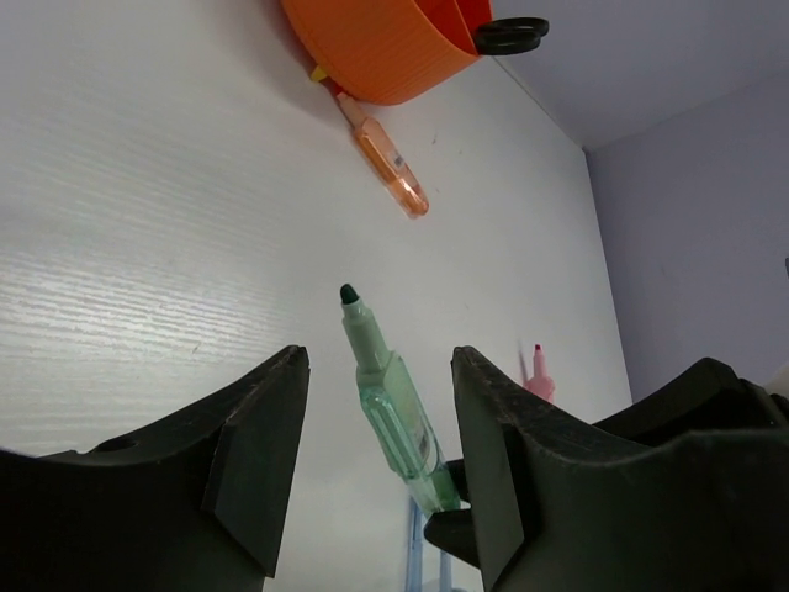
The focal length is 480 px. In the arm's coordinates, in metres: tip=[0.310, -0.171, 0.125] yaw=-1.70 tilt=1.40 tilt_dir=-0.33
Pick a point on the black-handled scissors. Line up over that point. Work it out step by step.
Black-handled scissors: at (506, 36)
Going straight down, the gripper lands at: (368, 358)
Error right in the picture ≈ 0.111 m
Error up in the picture ≈ 0.246 m
Picture right, in the arm's axes = (cos(yaw), sin(yaw)) = (cos(-1.70), sin(-1.70)) = (-0.129, -0.992)
Picture up, in the arm's axes = (-sin(yaw), cos(yaw)) = (0.992, -0.129)
Move = error right × picture right + error up × picture up = 0.111 × (-0.129, -0.992) + 0.246 × (0.992, -0.129) = (0.230, -0.142) m
Target = tip + move = (0.310, -0.171) + (0.230, -0.142) = (0.540, -0.313) m
Length of the move = √(0.230² + (-0.142)²) = 0.270 m
Lined up to begin with (within 0.02 m)? 0.270 ≥ 0.02, so no
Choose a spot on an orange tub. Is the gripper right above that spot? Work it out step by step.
Orange tub: at (387, 49)
Going straight down, the gripper lands at: (368, 358)
Error right in the picture ≈ 0.048 m
Error up in the picture ≈ 0.217 m
Picture right, in the arm's axes = (cos(yaw), sin(yaw)) = (cos(-1.70), sin(-1.70)) = (-0.129, -0.992)
Picture up, in the arm's axes = (-sin(yaw), cos(yaw)) = (0.992, -0.129)
Move = error right × picture right + error up × picture up = 0.048 × (-0.129, -0.992) + 0.217 × (0.992, -0.129) = (0.209, -0.076) m
Target = tip + move = (0.310, -0.171) + (0.209, -0.076) = (0.519, -0.247) m
Length of the move = √(0.209² + (-0.076)²) = 0.222 m
Lined up (within 0.02 m)? 0.222 ≥ 0.02, so no
